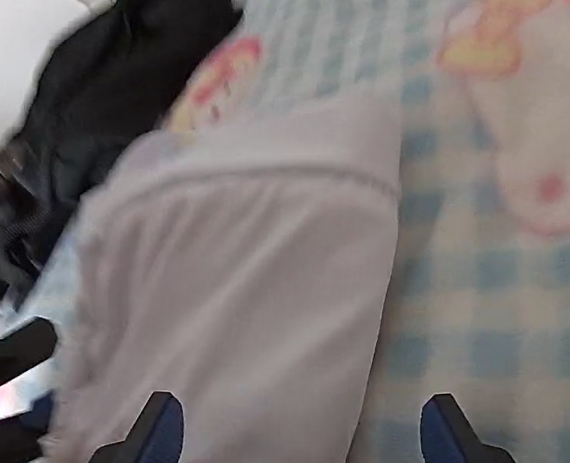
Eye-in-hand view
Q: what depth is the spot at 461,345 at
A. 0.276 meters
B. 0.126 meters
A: B. 0.126 meters
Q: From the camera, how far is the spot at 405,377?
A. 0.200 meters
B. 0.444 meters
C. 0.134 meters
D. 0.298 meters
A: C. 0.134 meters
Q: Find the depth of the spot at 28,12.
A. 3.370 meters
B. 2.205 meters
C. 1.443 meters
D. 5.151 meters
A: B. 2.205 meters
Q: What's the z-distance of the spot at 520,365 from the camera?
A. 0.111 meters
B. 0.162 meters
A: A. 0.111 meters
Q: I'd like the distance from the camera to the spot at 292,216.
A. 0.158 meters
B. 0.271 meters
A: A. 0.158 meters
